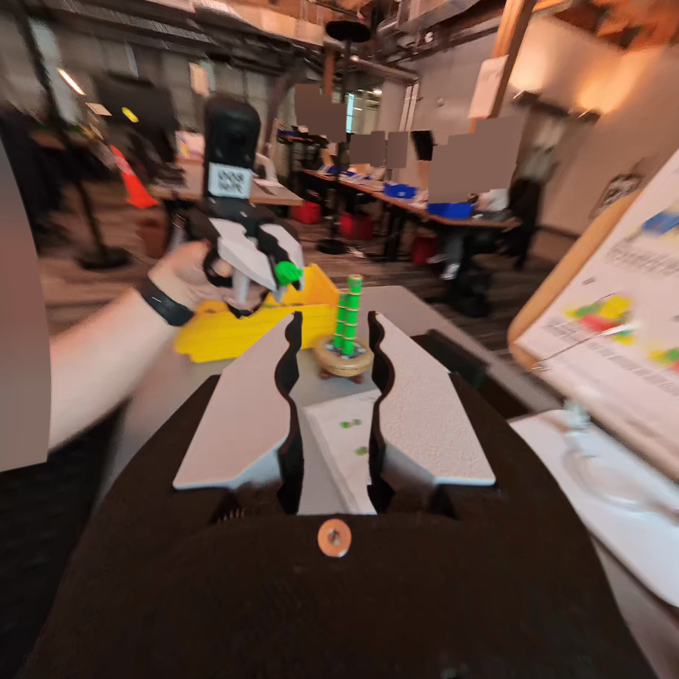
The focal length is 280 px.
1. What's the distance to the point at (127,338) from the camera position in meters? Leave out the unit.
0.306
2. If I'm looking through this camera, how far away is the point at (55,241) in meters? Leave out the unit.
2.777
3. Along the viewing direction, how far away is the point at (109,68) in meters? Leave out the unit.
4.870
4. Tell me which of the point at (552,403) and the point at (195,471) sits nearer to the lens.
point at (195,471)
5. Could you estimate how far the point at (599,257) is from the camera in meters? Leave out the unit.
0.331
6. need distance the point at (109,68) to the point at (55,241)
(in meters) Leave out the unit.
4.395
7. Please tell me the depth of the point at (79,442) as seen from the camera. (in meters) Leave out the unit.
0.328
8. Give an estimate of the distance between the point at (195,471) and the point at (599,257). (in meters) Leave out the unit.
0.446
